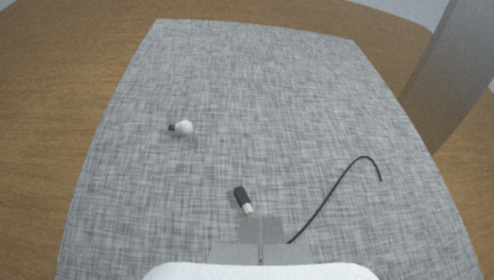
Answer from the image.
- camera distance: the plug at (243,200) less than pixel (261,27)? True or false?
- True.
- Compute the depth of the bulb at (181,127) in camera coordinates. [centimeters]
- Around 42.9 cm.
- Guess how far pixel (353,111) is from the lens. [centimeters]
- It's 56.3 cm away.
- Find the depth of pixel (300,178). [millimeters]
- Depth: 419 mm.
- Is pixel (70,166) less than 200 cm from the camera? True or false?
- True.
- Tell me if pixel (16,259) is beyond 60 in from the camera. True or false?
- False.
